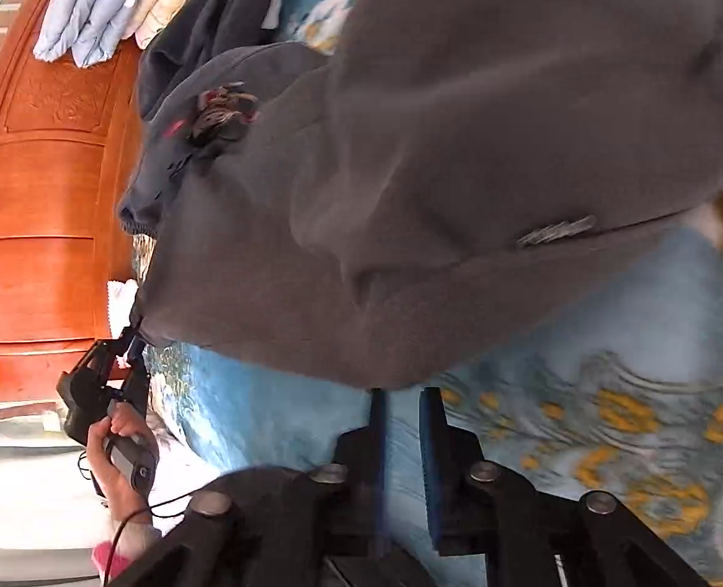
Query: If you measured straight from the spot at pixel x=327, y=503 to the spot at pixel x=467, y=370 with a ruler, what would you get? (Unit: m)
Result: 0.118 meters
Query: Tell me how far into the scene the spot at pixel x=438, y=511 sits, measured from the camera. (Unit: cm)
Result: 6.9 centimeters
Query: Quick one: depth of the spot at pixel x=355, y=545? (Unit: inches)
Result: 2.6 inches
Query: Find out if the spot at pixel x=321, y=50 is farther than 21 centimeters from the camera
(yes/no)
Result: yes
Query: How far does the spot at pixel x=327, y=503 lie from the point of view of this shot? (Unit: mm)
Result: 71 millimeters
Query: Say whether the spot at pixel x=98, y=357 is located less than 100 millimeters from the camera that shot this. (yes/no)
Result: no
